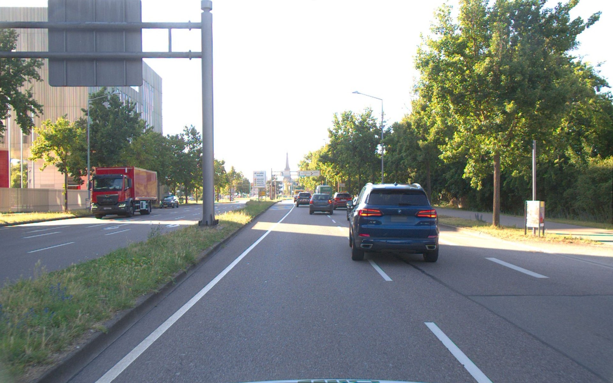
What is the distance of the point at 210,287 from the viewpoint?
838 centimetres

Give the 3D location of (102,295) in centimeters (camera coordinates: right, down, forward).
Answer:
(-271, 132, 667)

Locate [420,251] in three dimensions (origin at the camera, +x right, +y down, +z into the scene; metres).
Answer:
(2.23, 1.24, 10.56)

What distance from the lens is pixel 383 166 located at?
51.4 meters

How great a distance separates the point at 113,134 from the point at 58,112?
19983mm

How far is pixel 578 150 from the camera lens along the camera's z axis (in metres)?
32.1

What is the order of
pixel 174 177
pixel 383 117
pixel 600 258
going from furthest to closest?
pixel 174 177 → pixel 383 117 → pixel 600 258

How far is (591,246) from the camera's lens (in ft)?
50.2

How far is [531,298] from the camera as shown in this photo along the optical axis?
7.82 metres

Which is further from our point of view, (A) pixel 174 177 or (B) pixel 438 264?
(A) pixel 174 177

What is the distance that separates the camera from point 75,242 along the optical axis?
654 inches

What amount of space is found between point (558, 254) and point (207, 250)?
9162 millimetres

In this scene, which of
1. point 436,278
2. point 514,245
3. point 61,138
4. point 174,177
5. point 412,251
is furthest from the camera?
point 174,177

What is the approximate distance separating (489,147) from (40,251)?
16499 mm

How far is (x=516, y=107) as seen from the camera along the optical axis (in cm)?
2048

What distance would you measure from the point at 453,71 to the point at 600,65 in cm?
2274

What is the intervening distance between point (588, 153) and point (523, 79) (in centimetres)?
1446

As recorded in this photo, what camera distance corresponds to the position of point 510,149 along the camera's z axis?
73.1 ft

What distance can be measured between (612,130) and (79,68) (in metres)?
29.9

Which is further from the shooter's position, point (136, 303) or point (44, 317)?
point (136, 303)

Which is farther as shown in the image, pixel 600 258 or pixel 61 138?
pixel 61 138

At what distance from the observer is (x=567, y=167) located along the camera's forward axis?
30.6m

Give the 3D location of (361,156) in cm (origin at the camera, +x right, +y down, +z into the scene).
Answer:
(504, -307, 5214)
